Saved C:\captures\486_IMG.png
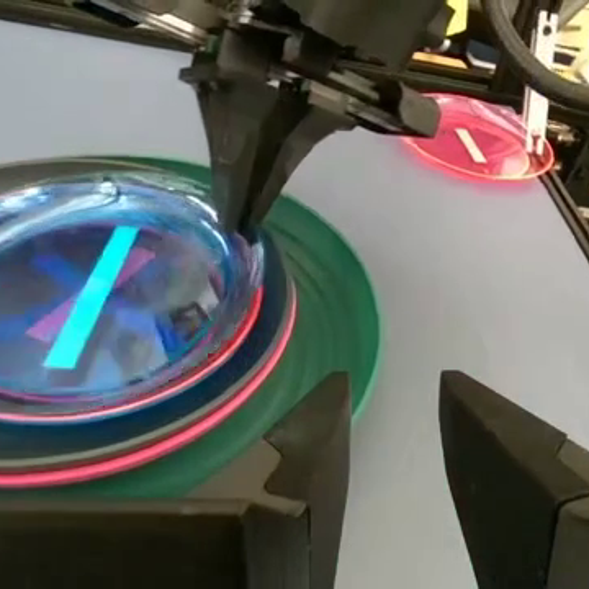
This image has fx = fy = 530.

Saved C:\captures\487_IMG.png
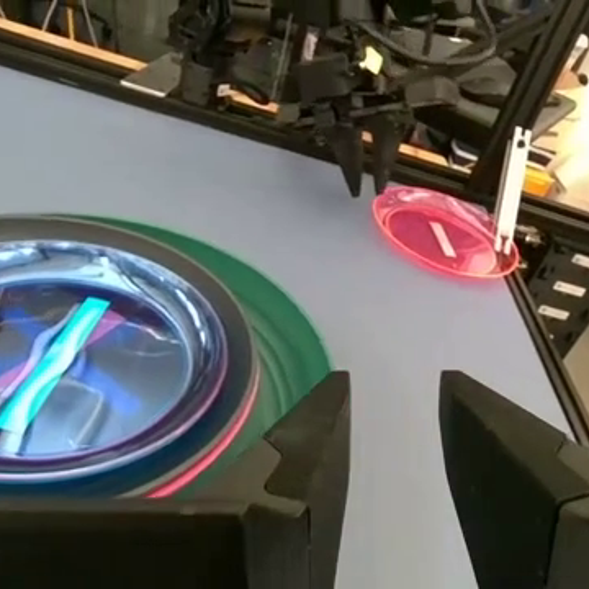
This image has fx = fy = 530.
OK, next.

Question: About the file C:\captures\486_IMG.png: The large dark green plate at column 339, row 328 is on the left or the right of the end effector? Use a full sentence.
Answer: To line up with the large dark green plate at column 339, row 328, the gripper must shift left.

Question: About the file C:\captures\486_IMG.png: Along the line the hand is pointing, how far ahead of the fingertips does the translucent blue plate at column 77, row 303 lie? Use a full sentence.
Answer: Along where the gripper points, the separation between its tips and the translucent blue plate at column 77, row 303 is 0.127 metres.

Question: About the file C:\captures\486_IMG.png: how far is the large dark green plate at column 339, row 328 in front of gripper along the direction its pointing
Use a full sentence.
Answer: Looking down the gripper's axis, the fingertips are behind the large dark green plate at column 339, row 328 by 0.150 metres.

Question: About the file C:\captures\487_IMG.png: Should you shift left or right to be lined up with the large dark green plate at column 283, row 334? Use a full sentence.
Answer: With respect to the fingers, the large dark green plate at column 283, row 334 is located on the left.

